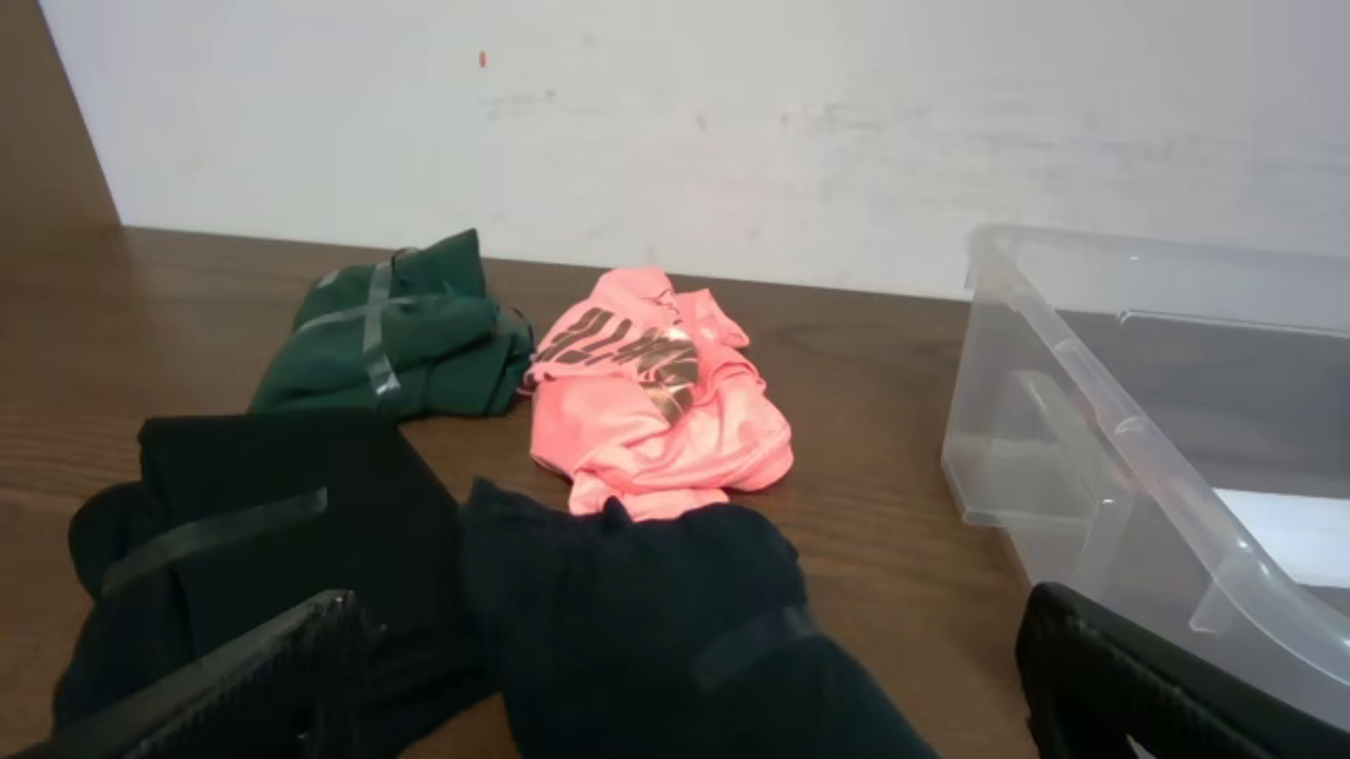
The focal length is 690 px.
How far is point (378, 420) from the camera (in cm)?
34.7
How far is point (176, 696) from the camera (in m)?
0.065
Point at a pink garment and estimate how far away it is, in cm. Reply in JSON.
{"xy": [663, 431], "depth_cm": 34.3}
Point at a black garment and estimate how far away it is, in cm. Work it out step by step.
Location: (233, 466)
Endpoints: (72, 558), (461, 592)
Size in the image = √((461 - 72)² + (592 - 558)²) = 390 px
Physical size ≈ 15.3 cm
Distance from the camera = focal length × physical size / size in the image = 690 × 15.3 / 390 = 27.1 cm
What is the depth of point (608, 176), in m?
0.570
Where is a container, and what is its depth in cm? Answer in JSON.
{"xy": [1146, 359], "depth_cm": 38.2}
